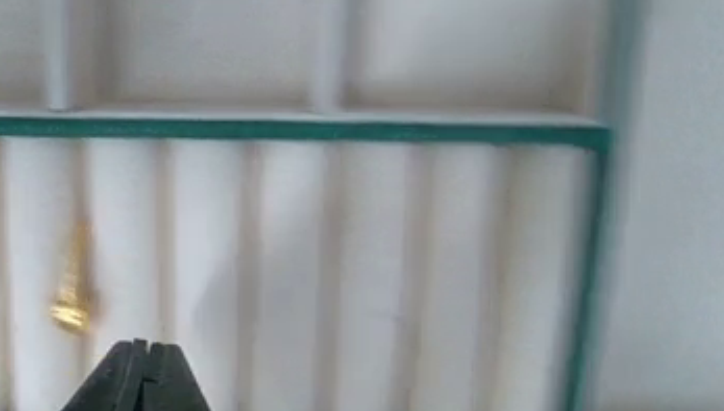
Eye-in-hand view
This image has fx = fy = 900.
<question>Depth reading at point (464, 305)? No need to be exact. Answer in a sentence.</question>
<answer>The depth is 18 cm.</answer>
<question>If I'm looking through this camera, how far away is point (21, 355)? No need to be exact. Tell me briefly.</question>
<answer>Roughly 17 cm from the viewpoint.</answer>
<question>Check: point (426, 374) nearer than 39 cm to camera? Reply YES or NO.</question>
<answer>YES</answer>
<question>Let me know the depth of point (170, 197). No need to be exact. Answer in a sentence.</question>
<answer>The camera is 17 cm from point (170, 197).</answer>
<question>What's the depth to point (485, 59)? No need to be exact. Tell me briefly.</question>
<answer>18 cm from the camera.</answer>
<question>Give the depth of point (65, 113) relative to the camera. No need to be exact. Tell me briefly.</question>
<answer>16 cm, roughly.</answer>
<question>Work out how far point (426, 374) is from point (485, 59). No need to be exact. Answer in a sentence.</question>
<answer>I'd say 6 cm.</answer>
